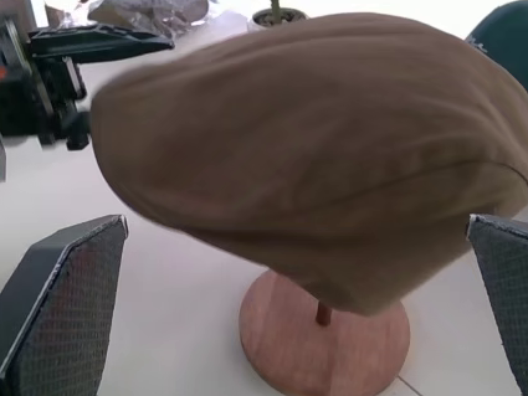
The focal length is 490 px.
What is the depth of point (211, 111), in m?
0.241
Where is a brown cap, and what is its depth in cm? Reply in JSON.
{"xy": [331, 153], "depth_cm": 21.3}
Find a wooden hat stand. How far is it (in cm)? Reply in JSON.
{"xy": [326, 340], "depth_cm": 39.7}
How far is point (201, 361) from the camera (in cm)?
39.7
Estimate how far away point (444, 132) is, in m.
0.203
